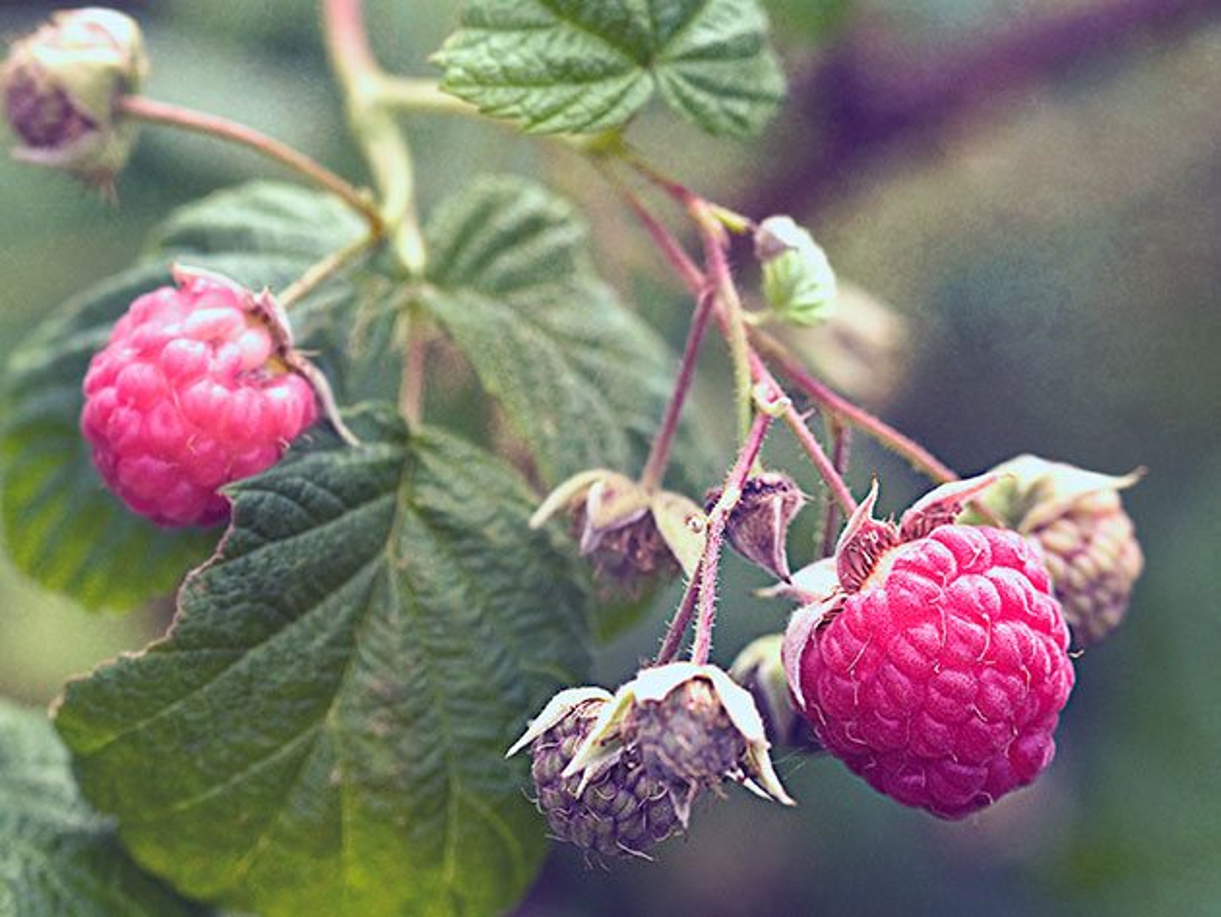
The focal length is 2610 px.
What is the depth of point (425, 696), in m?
0.18
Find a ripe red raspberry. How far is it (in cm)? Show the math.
Position in the image: (937, 664)
Opposite edges: (933, 811), (940, 512)
Apparent span = √((940 − 933)² + (811 − 512)²) = 299 px
Actual span ≈ 1.8 cm
Depth = focal length × actual span / apparent span = 2610 × 1.8 / 299 = 15.7 cm
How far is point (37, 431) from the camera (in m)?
0.19
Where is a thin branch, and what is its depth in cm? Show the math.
Position in the image: (252, 142)
Opposite edges: (125, 95), (380, 216)
Apparent span = √((380 − 125)² + (216 − 95)²) = 282 px
Actual span ≈ 2.0 cm
Depth = focal length × actual span / apparent span = 2610 × 2.0 / 282 = 18.5 cm
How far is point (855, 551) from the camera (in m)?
0.16
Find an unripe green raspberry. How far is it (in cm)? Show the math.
Position in the image: (1072, 536)
Opposite edges: (1022, 456), (1123, 617)
Apparent span = √((1123 − 1022)² + (617 − 456)²) = 190 px
Actual span ≈ 1.3 cm
Depth = focal length × actual span / apparent span = 2610 × 1.3 / 190 = 17.9 cm
